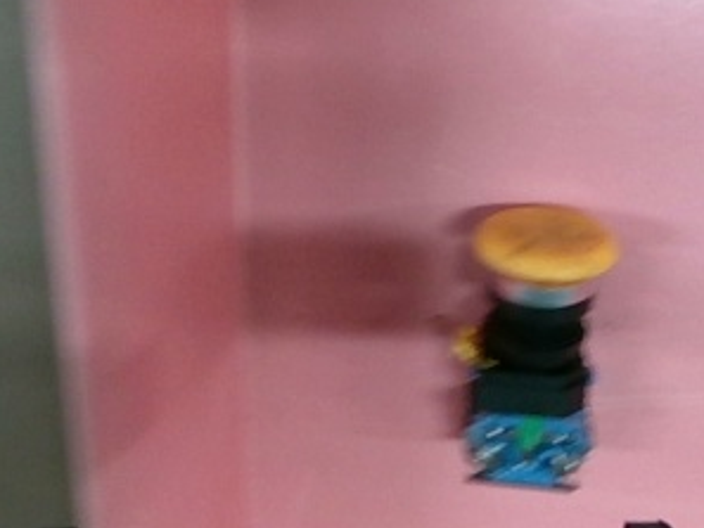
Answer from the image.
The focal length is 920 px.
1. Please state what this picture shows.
The picture shows a blurry view of a small object with a round orange-yellow top, a black middle and a patterned blue base on a pink surface.
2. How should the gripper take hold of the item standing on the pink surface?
It should close gently on the sides of the dark middle section and lift slowly, as the item seems to be made of several parts.
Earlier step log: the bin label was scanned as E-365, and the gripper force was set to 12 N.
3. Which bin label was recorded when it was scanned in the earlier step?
The bin label was recorded as E-365.
4. How far from the camera would you say the point at pixel x=534, y=344 is? Tell me briefly.
0.257 m or so.
5. Of the point at x=660, y=254 and the point at x=119, y=169, which sits deeper in the scene? Tell me briefly.
The point at x=660, y=254.
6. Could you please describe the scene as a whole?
A pink surface with a raised edge on the left fills most of the view, and a grey-green area lies beyond that edge. A single multicoloured object, orange-yellow at one end, black in the middle and blue at the other, is on the right side. The image is blurred, and a soft shadow falls on the pink surface to the left of the object.
7. Estimate how far from the lens the pink tray at pixel x=148, y=349 is. Tell me briefly.
It's 0.233 m away.
8. Let me know whether the point at x=148, y=455 is farther from the camera than 0.2 m. (Y/N)
Y
